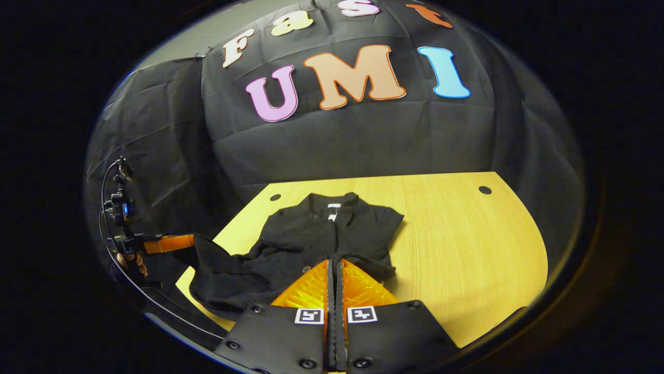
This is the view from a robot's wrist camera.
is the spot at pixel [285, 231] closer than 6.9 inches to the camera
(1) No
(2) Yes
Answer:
(1) No
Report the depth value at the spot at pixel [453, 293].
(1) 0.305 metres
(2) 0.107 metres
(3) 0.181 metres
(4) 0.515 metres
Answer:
(3) 0.181 metres
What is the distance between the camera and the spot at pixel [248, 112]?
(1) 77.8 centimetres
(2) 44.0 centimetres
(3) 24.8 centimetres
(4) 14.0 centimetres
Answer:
(1) 77.8 centimetres
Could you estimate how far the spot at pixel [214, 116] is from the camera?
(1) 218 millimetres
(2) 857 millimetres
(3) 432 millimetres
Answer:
(2) 857 millimetres
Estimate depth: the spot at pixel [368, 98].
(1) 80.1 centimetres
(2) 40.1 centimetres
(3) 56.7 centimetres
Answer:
(3) 56.7 centimetres
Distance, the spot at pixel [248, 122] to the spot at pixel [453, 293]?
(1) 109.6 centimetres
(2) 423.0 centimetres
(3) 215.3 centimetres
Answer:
(1) 109.6 centimetres
